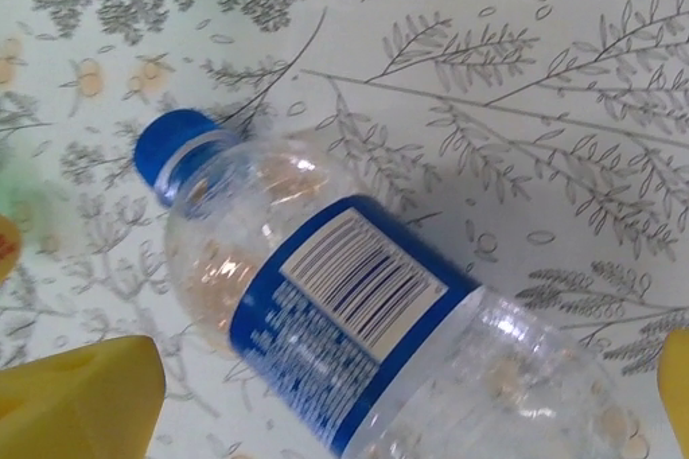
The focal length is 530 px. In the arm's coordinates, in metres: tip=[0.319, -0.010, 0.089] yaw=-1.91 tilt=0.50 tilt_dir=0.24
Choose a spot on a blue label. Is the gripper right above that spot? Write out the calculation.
Blue label: pixel (361, 322)
Spot straight below the gripper: (443, 313)
Offset right in the image ≈ -0.017 m
Offset up in the image ≈ -0.002 m
Image right, in the arm's axes = (cos(yaw), sin(yaw)) = (cos(-1.91), sin(-1.91)) = (-0.333, -0.943)
Image up, in the arm's axes = (-sin(yaw), cos(yaw)) = (0.943, -0.333)
Move = offset right × image right + offset up × image up = -0.017 × (-0.333, -0.943) + (-0.002) × (0.943, -0.333) = (0.004, 0.017) m
New position = tip + move = (0.319, -0.010) + (0.004, 0.017) = (0.323, 0.007) m
Distance to move = √(0.004² + 0.017²) = 0.017 m
Lined up (within 0.02 m)? 0.017 < 0.02, so yes
